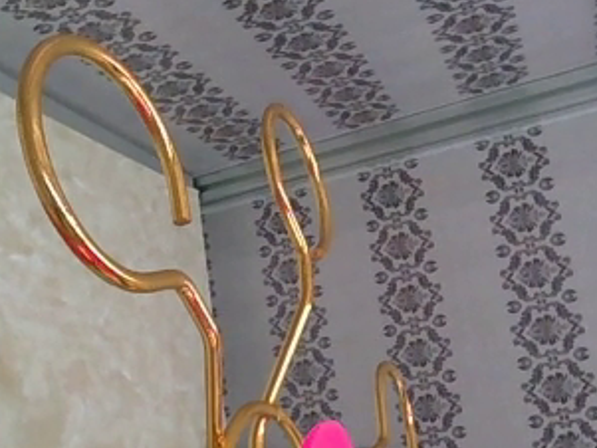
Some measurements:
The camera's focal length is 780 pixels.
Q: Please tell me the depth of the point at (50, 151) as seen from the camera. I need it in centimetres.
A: 64.8cm
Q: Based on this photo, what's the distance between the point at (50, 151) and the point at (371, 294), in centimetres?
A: 38.7cm
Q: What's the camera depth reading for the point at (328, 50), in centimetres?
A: 71.1cm
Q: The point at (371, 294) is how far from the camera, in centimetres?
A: 86.8cm
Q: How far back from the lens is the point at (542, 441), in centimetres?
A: 77.0cm
